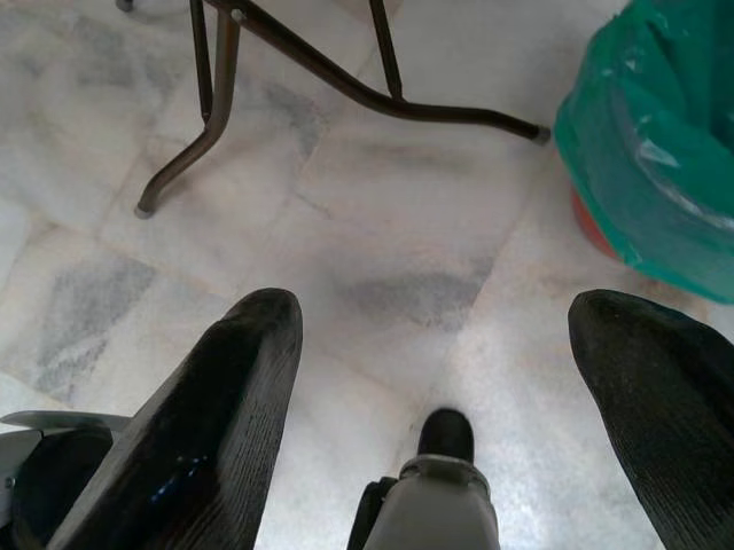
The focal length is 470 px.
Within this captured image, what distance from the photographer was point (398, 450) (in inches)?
24.39

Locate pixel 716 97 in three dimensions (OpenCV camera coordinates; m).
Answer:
(0.351, -0.176, 0.467)

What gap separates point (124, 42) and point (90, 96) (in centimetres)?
11.9

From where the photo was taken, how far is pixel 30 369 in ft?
2.425

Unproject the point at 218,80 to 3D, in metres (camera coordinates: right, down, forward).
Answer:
(-0.164, -0.210, 0.507)

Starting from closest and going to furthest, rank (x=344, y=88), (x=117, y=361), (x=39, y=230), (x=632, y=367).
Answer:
(x=632, y=367) < (x=344, y=88) < (x=117, y=361) < (x=39, y=230)

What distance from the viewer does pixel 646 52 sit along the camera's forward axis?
390 mm

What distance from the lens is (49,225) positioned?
0.794 meters

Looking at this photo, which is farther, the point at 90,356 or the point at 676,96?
the point at 90,356

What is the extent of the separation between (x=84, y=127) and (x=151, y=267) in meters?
0.319

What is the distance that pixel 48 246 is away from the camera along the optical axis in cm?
78.3

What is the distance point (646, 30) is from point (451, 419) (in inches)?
18.59

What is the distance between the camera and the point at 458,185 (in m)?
0.680

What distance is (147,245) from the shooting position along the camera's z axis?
0.748 m

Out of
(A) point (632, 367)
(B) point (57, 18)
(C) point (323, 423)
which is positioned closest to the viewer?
(A) point (632, 367)

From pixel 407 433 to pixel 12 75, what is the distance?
98.2cm

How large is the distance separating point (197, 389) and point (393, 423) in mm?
600

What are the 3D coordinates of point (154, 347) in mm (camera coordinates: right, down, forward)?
(-328, 116, 710)

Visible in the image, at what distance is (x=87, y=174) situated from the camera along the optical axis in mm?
805

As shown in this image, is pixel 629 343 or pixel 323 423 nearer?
pixel 629 343

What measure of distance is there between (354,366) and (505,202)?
0.317 metres

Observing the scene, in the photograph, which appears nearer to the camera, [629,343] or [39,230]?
[629,343]

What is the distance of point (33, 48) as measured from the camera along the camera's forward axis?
891 millimetres
